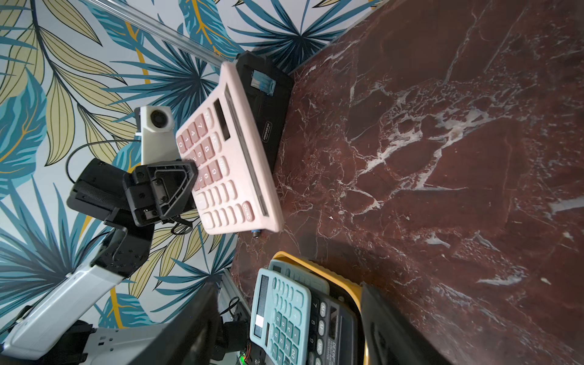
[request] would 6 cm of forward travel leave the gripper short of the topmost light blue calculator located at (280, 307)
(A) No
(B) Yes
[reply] (B)
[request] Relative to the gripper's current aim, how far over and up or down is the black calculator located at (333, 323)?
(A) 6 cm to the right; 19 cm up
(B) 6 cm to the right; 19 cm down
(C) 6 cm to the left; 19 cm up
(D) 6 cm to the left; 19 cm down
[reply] (B)
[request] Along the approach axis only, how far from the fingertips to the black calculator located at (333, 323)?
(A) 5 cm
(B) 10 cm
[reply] (B)
